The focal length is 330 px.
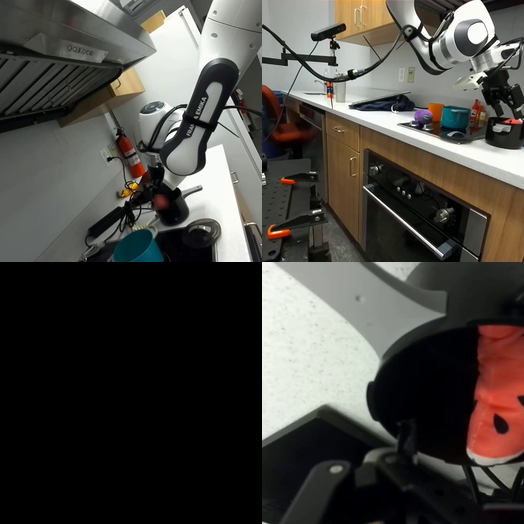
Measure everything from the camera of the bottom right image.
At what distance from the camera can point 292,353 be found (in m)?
0.267

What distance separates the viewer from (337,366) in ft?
0.891

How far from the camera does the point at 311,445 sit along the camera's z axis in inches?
13.82

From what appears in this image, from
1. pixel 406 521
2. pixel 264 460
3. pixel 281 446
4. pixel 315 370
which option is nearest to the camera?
pixel 406 521

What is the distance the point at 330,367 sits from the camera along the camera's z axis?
0.274 m

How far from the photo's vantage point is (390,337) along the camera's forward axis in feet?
0.450

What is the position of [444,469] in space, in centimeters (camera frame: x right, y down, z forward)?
(6.1, 9.0, 38.4)

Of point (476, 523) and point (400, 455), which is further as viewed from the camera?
point (400, 455)

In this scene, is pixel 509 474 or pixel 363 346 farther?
pixel 509 474

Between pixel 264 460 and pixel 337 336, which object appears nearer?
pixel 337 336

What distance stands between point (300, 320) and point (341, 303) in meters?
0.120

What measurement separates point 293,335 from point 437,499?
0.198 m

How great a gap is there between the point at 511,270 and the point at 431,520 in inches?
4.23

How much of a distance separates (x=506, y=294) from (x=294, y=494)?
1.396ft

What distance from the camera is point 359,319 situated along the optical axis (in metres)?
0.133

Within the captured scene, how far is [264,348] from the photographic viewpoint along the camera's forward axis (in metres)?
0.268

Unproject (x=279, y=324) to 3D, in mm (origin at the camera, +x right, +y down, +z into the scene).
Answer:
(-80, -49, 245)

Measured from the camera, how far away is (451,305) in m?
0.128

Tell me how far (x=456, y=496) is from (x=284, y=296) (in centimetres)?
18.6

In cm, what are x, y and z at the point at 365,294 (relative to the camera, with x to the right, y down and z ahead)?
(-1.0, -3.7, 12.4)

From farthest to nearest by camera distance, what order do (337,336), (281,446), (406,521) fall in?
(281,446), (337,336), (406,521)

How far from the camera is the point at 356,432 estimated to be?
325 millimetres

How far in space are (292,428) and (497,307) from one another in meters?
0.264
